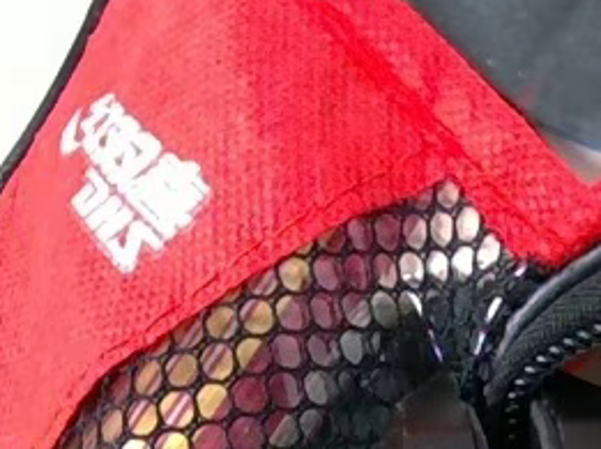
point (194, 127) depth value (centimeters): 11
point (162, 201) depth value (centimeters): 11
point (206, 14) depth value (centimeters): 11
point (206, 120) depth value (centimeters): 11
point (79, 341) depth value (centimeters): 11
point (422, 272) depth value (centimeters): 9
